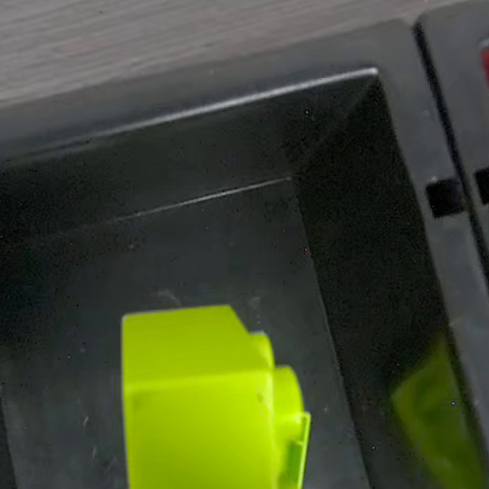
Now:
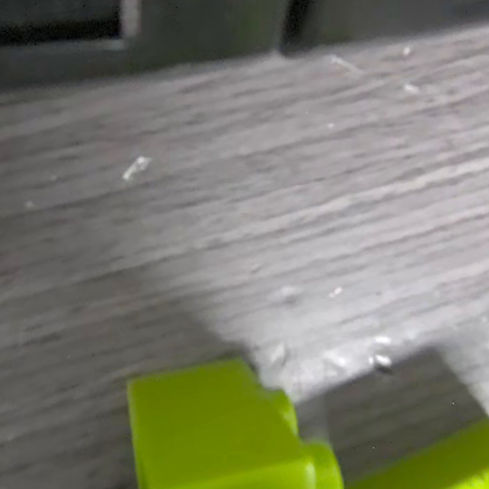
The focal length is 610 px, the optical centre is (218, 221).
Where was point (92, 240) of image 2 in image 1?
out of view
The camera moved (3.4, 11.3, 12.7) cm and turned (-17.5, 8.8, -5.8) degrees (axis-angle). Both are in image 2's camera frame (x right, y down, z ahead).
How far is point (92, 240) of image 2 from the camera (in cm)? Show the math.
Same point in image 1: out of view, so can't triangulate
Estimated depth ~ 9.1 cm
